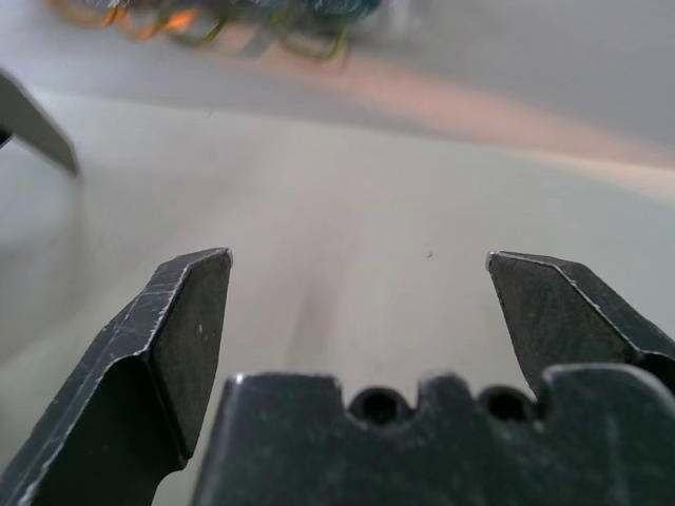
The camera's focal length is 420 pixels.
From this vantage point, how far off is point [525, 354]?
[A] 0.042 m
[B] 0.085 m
[B]
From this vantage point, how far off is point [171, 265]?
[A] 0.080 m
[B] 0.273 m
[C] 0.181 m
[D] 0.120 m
[A]
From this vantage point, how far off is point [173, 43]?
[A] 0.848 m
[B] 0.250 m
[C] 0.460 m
[B]
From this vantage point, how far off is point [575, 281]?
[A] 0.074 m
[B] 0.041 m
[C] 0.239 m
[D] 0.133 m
[A]
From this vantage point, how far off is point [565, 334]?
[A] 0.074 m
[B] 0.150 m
[A]
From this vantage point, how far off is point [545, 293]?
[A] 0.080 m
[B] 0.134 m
[A]
